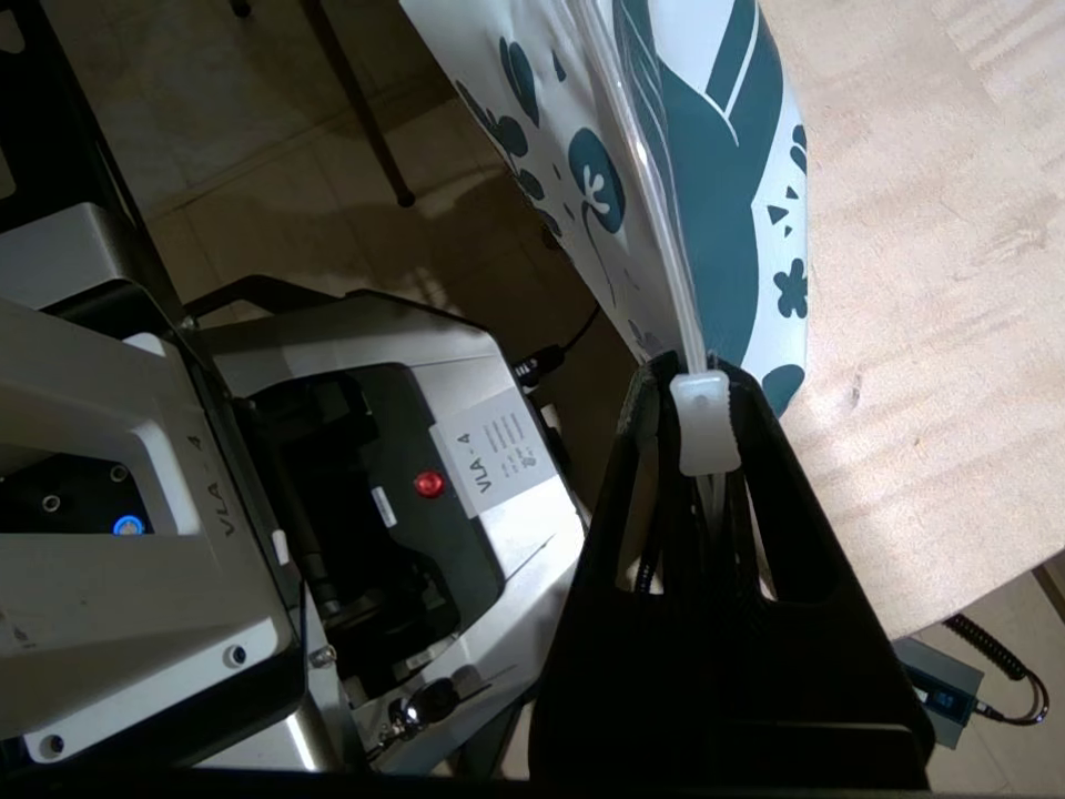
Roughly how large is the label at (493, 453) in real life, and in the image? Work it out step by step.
Actual span ≈ 10.0 cm
Edges: (471, 406), (513, 495)
Apparent span = sqrt((513 - 471)^2 + (495 - 406)^2) = 98 px
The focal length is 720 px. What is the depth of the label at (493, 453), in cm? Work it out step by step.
Depth = focal length * actual span / apparent span = 720 * 10.0 / 98 = 73.5 cm
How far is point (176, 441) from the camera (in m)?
0.369
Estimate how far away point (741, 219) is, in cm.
14.2
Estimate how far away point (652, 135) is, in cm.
11.9
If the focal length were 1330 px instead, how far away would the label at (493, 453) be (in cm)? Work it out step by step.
Depth = focal length * actual span / apparent span = 1330 * 10.0 / 98 = 135.7 cm
